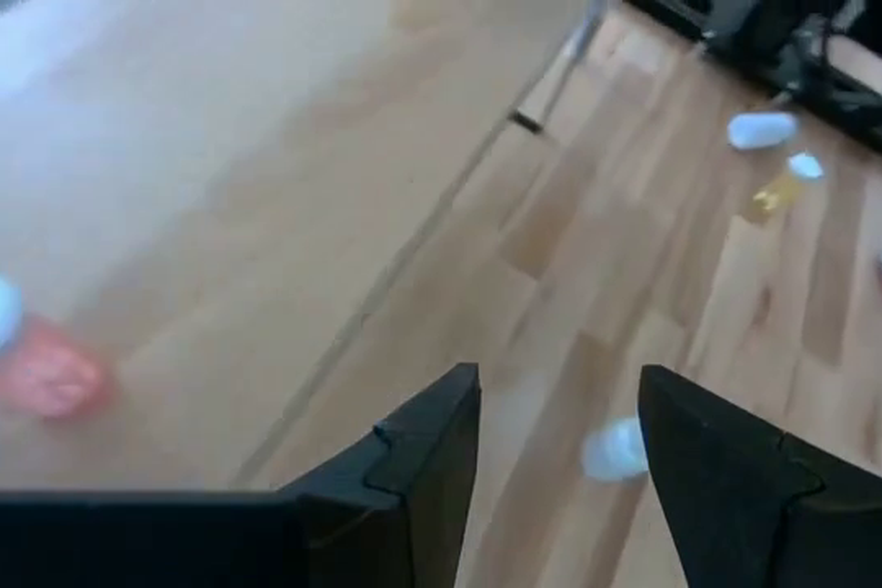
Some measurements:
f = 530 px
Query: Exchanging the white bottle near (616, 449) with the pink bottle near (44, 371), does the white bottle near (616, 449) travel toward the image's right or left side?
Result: left
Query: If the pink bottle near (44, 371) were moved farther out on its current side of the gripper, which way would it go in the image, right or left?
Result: left
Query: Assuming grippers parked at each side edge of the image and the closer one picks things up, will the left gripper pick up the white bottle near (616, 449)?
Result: no
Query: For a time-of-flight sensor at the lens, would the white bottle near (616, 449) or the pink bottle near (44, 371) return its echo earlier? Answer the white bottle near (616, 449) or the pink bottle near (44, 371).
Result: the pink bottle
